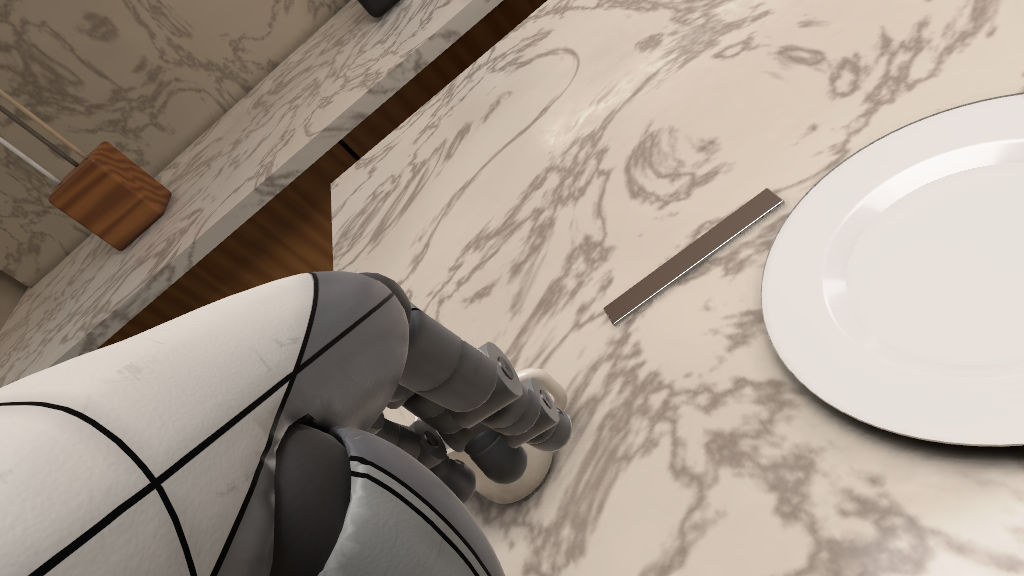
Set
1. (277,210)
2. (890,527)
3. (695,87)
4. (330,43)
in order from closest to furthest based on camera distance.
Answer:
(890,527) < (695,87) < (277,210) < (330,43)

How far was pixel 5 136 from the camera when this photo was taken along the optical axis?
220.4 centimetres

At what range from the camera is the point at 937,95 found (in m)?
0.56

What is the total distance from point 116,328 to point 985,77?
1.68 metres

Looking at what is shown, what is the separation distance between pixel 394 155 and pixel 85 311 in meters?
1.05

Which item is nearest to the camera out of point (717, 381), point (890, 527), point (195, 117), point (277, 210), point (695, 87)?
point (890, 527)

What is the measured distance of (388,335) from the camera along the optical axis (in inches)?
4.69

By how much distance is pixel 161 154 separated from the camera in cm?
234.3

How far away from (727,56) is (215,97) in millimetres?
1971

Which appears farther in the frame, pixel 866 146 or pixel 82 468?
pixel 866 146

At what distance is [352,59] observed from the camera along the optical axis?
1697 millimetres

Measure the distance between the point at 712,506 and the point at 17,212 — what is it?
2.63m

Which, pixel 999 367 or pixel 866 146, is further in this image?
pixel 866 146

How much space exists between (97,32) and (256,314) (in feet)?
8.14

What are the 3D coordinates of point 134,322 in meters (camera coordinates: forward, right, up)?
(1.732, -0.944, -0.086)

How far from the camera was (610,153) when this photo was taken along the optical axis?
2.634 ft

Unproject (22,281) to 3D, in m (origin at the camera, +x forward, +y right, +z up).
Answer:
(2.468, -1.745, 0.023)

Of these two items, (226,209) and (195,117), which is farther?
(195,117)

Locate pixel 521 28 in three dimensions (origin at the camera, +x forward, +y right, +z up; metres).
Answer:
(1.238, 0.017, 0.464)

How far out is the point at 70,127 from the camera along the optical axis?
2.23 m

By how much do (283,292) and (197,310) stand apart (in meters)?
0.01

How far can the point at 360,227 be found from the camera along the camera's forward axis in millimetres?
1115

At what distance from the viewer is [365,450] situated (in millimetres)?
88
